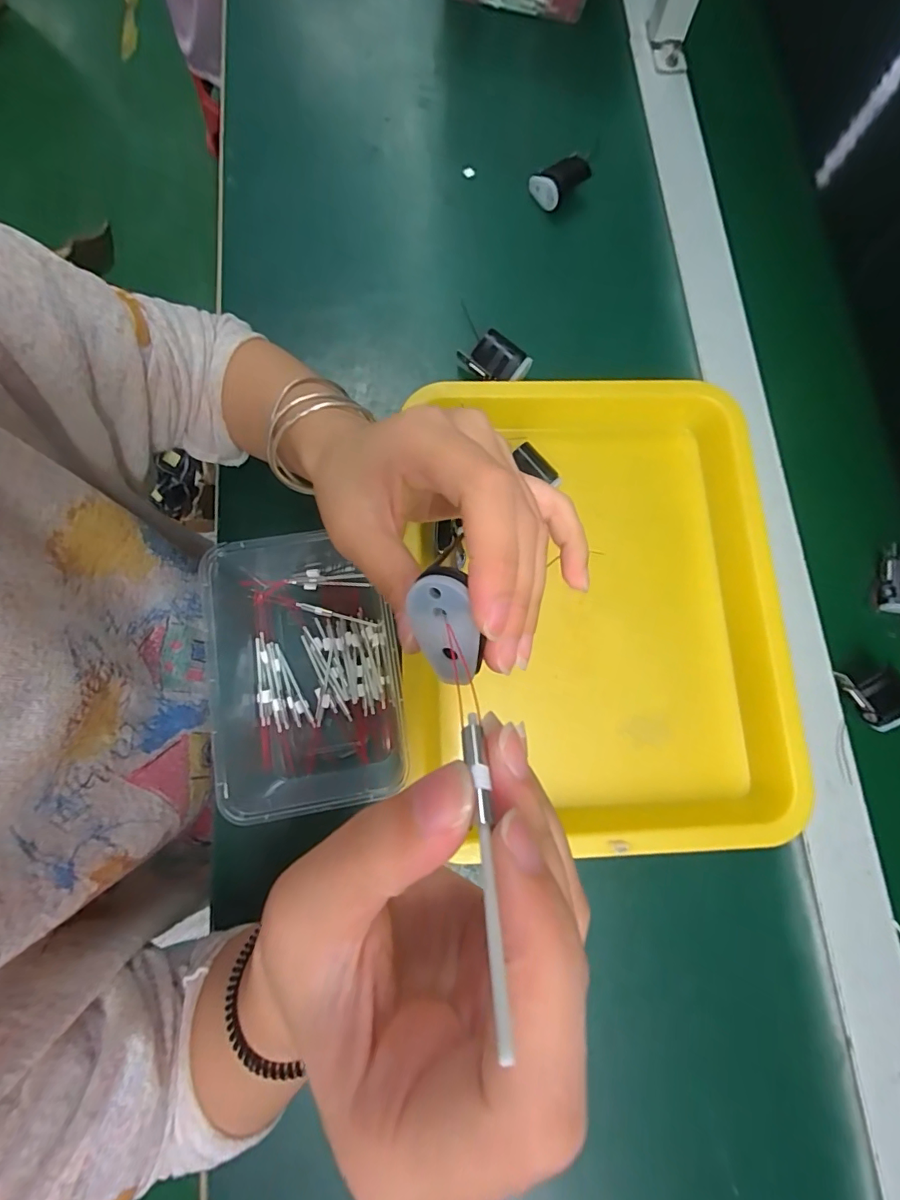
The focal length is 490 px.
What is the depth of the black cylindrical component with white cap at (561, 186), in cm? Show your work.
Edge pixels: (582, 157), (535, 203)
Actual size ≈ 5.8 cm
Size in pixels = √((582 - 535)² + (203 - 157)²) = 66 px
Depth = focal length × actual size / size in pixels = 490 × 5.8 / 66 = 43.1 cm
